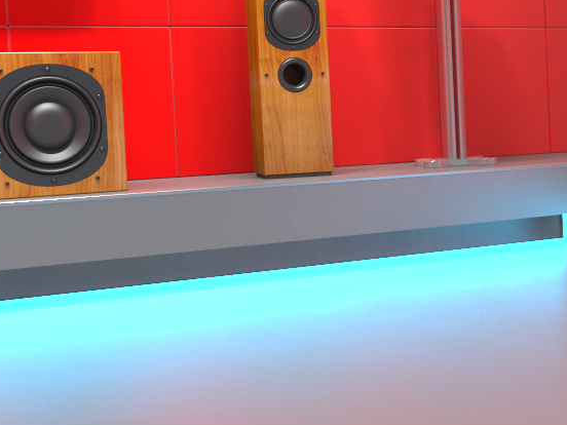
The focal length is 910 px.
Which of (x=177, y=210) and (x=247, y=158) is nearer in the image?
(x=177, y=210)

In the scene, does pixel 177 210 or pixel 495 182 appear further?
pixel 495 182

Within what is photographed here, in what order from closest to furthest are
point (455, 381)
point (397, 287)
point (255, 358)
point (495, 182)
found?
1. point (455, 381)
2. point (255, 358)
3. point (397, 287)
4. point (495, 182)

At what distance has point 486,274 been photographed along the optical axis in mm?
2272

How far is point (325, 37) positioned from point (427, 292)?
905 millimetres

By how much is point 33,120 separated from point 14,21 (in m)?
0.69

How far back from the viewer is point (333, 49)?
127 inches

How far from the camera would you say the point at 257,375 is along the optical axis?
146 centimetres

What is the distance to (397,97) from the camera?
3.32 meters

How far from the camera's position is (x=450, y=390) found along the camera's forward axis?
51.4 inches

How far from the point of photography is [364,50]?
10.7 ft

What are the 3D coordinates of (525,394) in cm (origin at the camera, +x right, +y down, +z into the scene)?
(34, 25, 126)

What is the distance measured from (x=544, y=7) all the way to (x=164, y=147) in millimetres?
1615

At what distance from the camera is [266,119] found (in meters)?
2.62

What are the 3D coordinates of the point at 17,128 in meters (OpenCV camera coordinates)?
(-0.65, -0.21, 2.31)

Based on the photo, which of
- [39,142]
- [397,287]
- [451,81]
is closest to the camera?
[397,287]

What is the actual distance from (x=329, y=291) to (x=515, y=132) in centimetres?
162

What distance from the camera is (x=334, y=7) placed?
10.5 feet

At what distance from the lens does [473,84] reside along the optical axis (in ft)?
11.2

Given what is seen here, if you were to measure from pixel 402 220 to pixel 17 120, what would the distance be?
102cm

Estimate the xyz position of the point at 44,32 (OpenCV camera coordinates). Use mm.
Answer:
(-743, -565, 2894)

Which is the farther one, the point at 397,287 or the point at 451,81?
the point at 451,81

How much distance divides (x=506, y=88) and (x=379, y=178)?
1.26 metres
